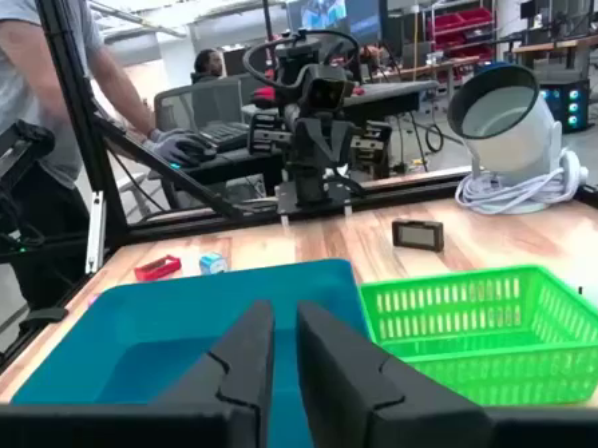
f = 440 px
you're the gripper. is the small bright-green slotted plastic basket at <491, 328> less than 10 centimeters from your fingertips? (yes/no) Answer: No.
